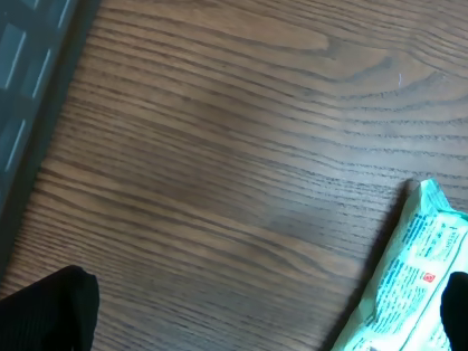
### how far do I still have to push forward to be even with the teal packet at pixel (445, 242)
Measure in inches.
3.0in

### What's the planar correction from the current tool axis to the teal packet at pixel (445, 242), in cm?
9.1cm right; 4.6cm down

